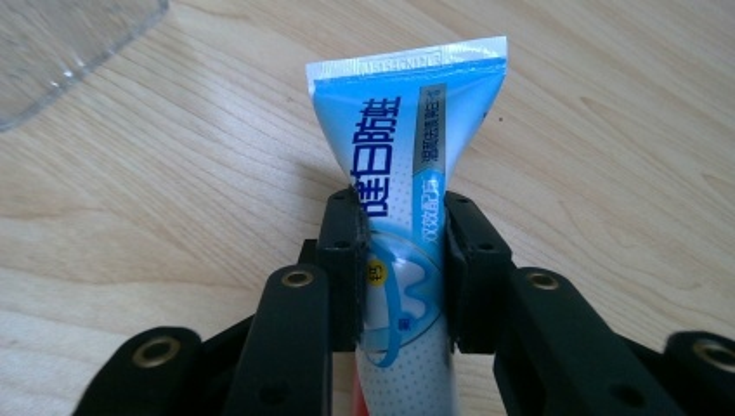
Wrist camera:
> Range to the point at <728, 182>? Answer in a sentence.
The z-distance from the camera to the point at <728, 182> is 19.8 centimeters.
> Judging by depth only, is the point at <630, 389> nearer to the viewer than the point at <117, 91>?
Yep
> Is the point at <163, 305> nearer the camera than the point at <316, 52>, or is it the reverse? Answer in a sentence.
Of the two, the point at <163, 305> and the point at <316, 52>, the one nearest the camera is the point at <163, 305>.
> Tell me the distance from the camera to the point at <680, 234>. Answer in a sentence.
The camera sees the point at <680, 234> at a depth of 18.0 centimeters.
